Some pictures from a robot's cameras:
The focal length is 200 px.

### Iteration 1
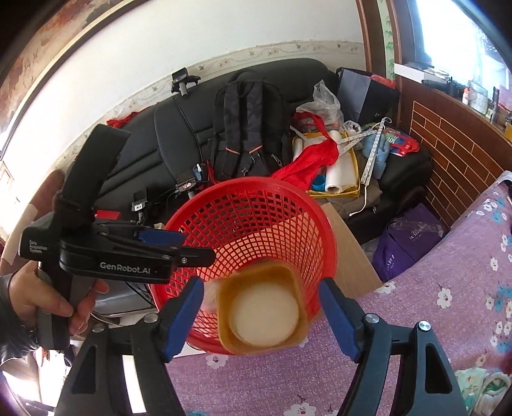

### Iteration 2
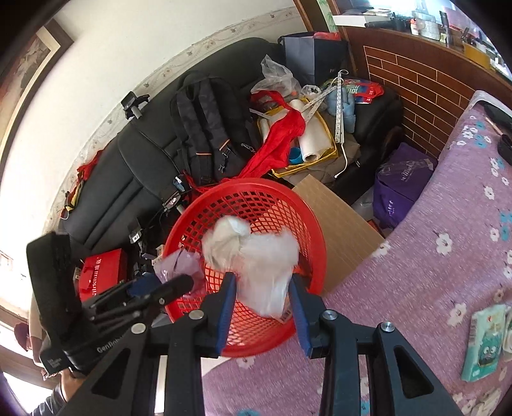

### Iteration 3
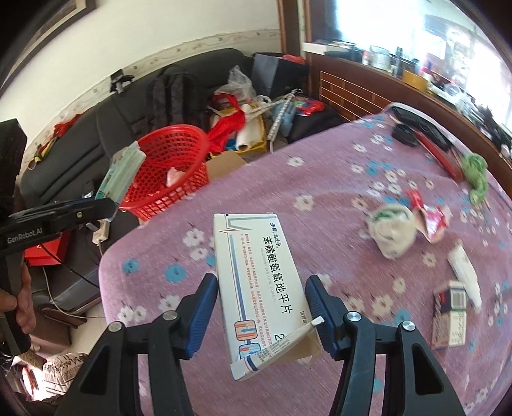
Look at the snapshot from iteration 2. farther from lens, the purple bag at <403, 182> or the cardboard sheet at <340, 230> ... the purple bag
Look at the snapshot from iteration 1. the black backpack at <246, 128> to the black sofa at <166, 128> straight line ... 456 mm
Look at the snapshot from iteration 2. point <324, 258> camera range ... 169 mm
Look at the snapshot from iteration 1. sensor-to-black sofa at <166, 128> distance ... 815 mm
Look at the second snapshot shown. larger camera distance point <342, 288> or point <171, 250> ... point <171, 250>
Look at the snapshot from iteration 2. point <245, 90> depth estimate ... 782 mm
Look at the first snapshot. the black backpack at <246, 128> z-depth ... 668 mm
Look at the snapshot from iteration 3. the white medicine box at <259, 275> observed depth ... 119 mm
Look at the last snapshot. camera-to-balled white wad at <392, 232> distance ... 169 mm
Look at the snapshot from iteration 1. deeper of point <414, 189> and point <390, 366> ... point <414, 189>
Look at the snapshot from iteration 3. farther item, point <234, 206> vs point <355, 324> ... point <234, 206>
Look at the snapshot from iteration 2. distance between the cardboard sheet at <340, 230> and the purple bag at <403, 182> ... 579 mm
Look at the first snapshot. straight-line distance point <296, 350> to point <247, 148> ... 681 mm
